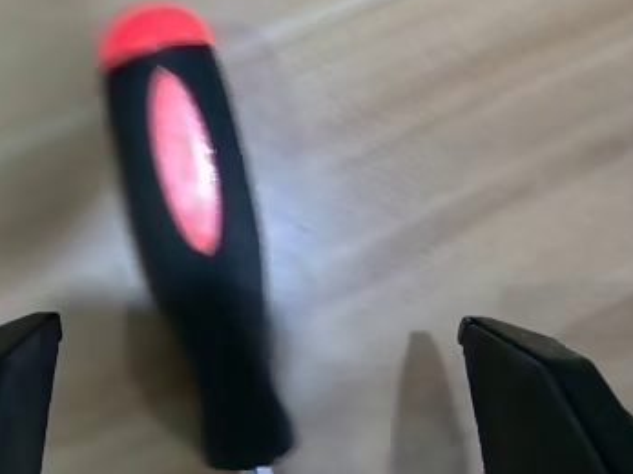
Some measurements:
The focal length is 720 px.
- the depth at the screwdriver located at (194, 237) in centimetres? Digits only.
= 12.9
- What's the distance to pixel (55, 287) from the camera position in centimetres? Digits only.
= 13.8
- Pixel (424, 72) is less than 35 cm from camera, true?
= yes
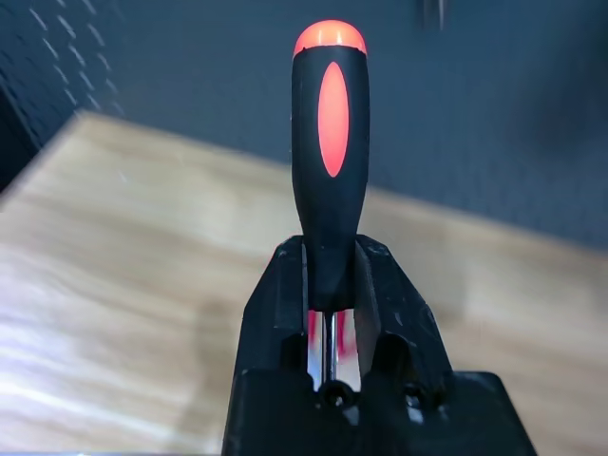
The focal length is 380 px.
- the depth at the slim screwdriver located at (329, 142) in centimetres? Digits only.
= 11.0
- What's the distance to pixel (246, 414) from the camera position in centimetres? Digits only.
= 5.8
- Pixel (251, 162) is less than 20 cm from camera, true?
= no
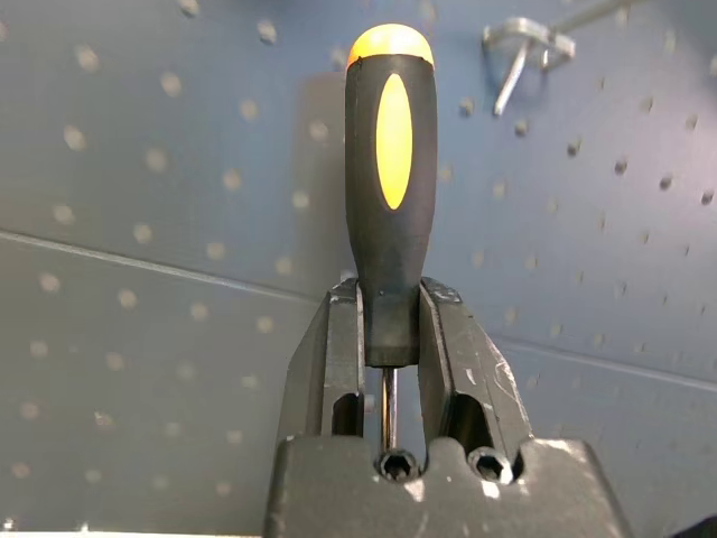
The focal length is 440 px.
- the depth at pixel (521, 46) in centimetres? Digits only.
= 17.1
- What's the distance to the slim screwdriver located at (388, 168) from the camera position in centimetres? Digits only.
= 11.3
- Pixel (476, 242) is less than 13 cm from camera, true?
= no
